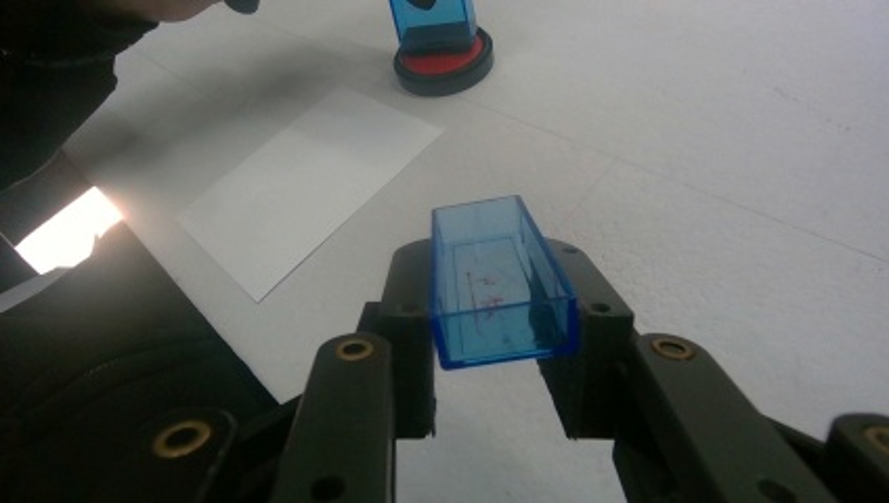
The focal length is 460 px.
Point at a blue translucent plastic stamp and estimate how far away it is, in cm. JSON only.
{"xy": [523, 317], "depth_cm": 7.6}
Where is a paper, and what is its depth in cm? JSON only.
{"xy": [275, 206], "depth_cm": 27.2}
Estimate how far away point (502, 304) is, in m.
0.078
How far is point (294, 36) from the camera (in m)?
0.390
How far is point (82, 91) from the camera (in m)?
0.301
